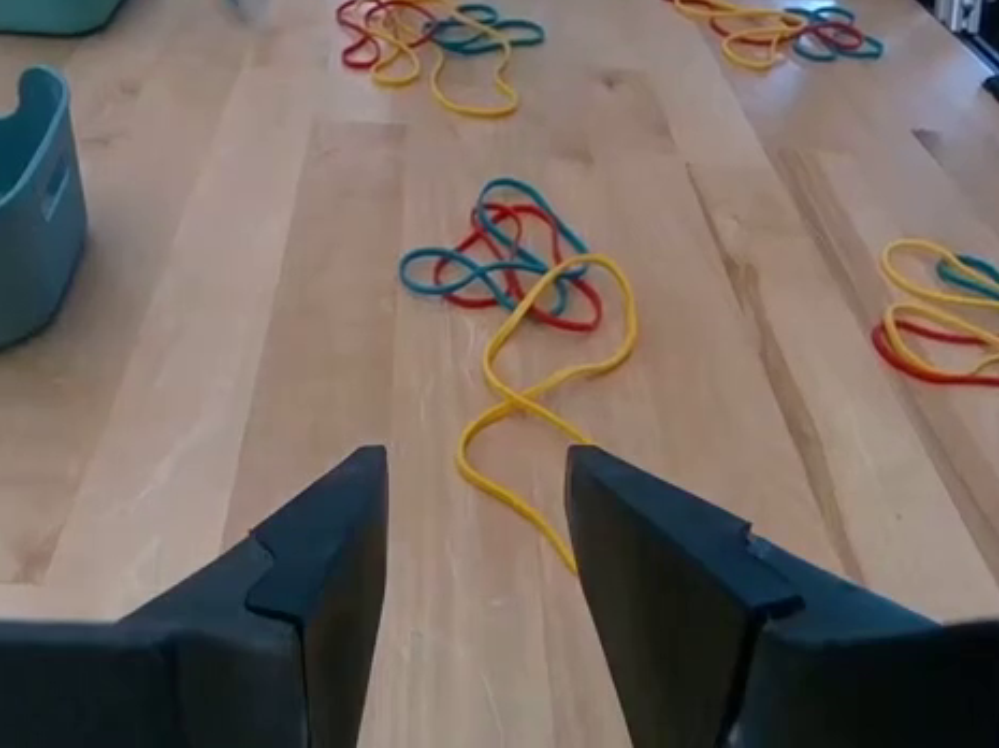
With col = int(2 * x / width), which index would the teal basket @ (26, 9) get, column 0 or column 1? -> Column 0
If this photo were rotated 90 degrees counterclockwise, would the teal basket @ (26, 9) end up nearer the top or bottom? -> Bottom
